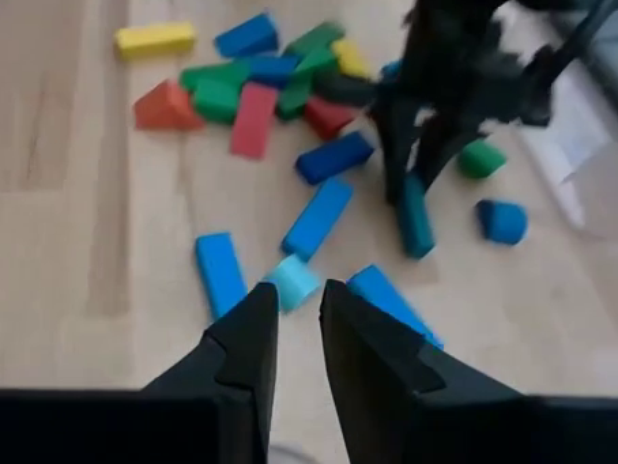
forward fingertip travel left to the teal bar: 23 centimeters.
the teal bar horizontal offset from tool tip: 11 centimeters right.
